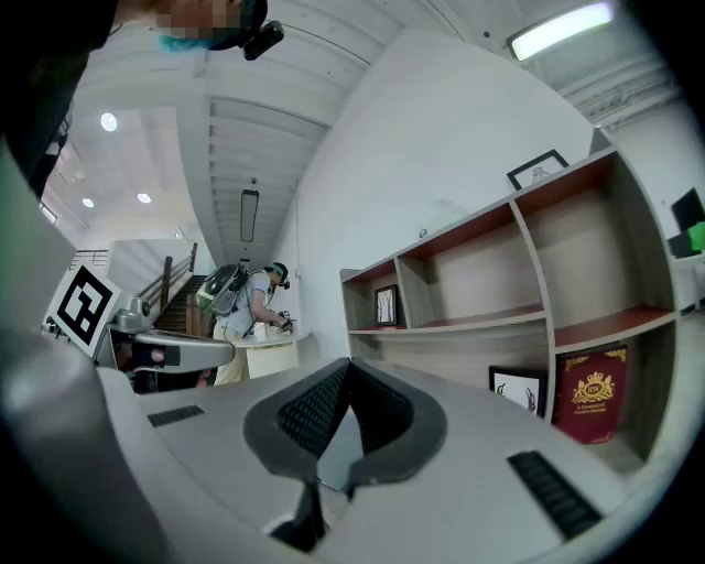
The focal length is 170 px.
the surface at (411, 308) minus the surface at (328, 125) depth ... -0.74 m
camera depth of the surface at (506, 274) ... 0.33 m
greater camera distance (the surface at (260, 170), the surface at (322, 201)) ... The surface at (260, 170)
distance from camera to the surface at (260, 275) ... 1.22 m
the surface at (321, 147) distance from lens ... 1.40 m
